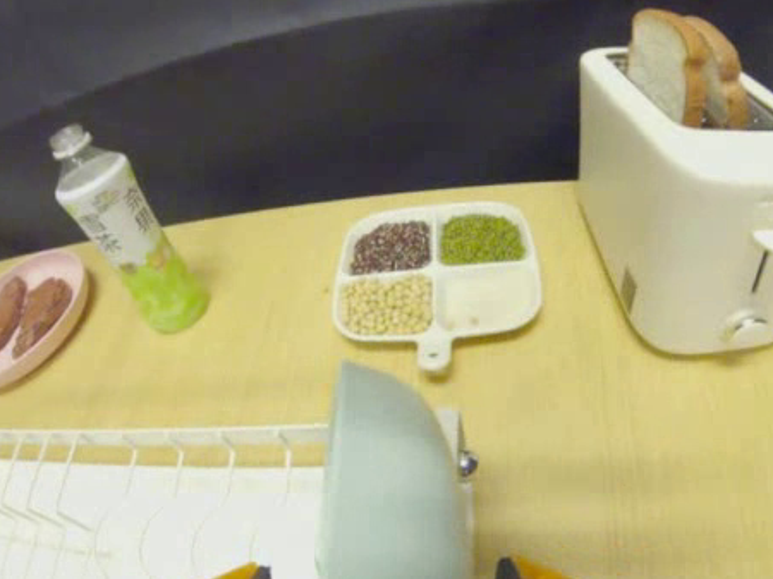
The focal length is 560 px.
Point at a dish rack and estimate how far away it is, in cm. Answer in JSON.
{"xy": [45, 548], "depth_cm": 33.1}
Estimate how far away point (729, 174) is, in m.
0.241
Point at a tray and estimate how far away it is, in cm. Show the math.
Pixel: (440, 272)
Edge pixels: (331, 298), (540, 279)
Apparent span = sqrt((540 - 331)^2 + (298 - 279)^2) = 210 px
Actual span ≈ 17.2 cm
Depth = focal length * actual span / apparent span = 560 * 17.2 / 210 = 45.9 cm
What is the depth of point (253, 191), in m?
0.644
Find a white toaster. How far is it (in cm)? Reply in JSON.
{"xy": [703, 215], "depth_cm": 26.3}
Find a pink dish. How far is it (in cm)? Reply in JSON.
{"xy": [18, 316], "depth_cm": 52.3}
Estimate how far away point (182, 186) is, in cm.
63.5
